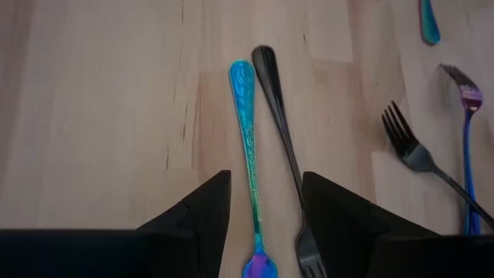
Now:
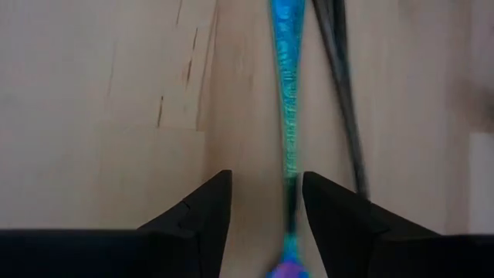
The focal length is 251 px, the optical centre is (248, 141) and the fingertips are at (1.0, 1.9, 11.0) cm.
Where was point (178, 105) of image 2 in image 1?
[179, 153]
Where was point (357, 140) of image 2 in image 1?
[297, 170]
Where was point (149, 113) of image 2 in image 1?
[160, 161]
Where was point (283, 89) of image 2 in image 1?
[246, 140]
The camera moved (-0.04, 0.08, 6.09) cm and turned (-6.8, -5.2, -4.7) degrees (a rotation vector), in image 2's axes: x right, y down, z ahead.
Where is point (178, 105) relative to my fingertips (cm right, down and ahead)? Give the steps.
Same point in image 1: (179, 153)
Lens distortion: small
Without the rotation = (179, 153) rotated by (6.8, 5.2, 4.7) degrees = (203, 119)
Disparity in x = 203 − 178 = 25 px
Pixels from centre = 203 − 248 = -45 px
Depth = (focal length × move right − pixels from centre × move ahead) ÷ disparity = (251 × (-0.04) − (-45) × 6.09) ÷ 25 = (-10.04 − (-274.05)) ÷ 25 = 264.01 ÷ 25 = 10.6 cm
Right of the camera = (x − centre x) × depth ÷ focal length = (178 − 248) × 10.6 ÷ 251 = -3.0 cm
Down from the camera = (y − centre y) × depth ÷ focal length = (105 − 141) × 10.6 ÷ 251 = -1.5 cm
Offset = (right, down, depth) − fingertips = (-3.0, -1.5, 10.6) − (1.0, 1.9, 11.0) = (-4.0, -3.4, -0.4) cm
Between the fingers? no
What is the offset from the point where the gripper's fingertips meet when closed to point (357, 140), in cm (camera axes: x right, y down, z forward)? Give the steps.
Same point in image 1: (297, 170)
Lens distortion: small
Without the rotation = (297, 170) rotated by (6.8, 5.2, 4.7) degrees = (319, 145)
Disparity in x = 319 − 357 = -38 px
Pixels from centre = 319 − 248 = 71 px
Depth = (focal length × move right − pixels from centre × move ahead) ÷ disparity = (251 × (-0.04) − 71 × 6.09) ÷ (-38) = (-10.04 − 432.39) ÷ (-38) = -442.43 ÷ (-38) = 11.6 cm
Right of the camera = (x − centre x) × depth ÷ focal length = (357 − 248) × 11.6 ÷ 251 = 5.0 cm
Down from the camera = (y − centre y) × depth ÷ focal length = (140 − 141) × 11.6 ÷ 251 = 0.0 cm
Offset = (right, down, depth) − fingertips = (5.0, 0.0, 11.6) − (1.0, 1.9, 11.0) = (4.0, -1.9, 0.6) cm
Between the fingers? maybe
